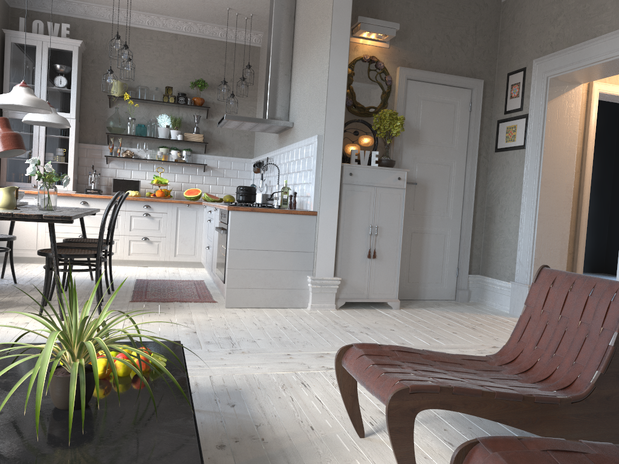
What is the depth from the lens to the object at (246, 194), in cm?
470.1
